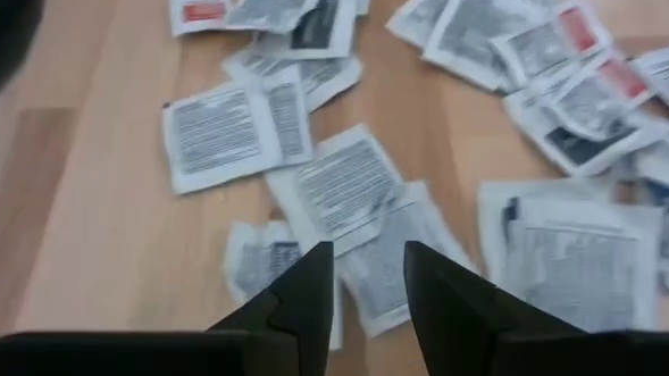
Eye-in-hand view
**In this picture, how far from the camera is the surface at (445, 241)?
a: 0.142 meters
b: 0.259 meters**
a

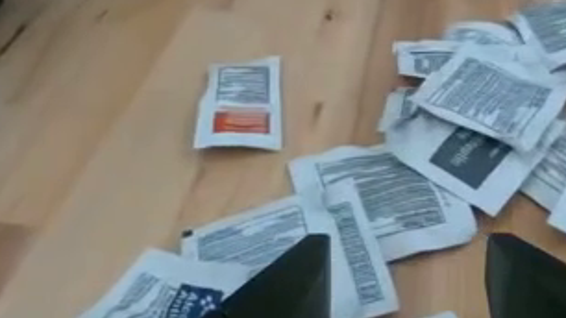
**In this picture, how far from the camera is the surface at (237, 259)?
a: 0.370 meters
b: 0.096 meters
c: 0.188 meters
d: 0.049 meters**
c

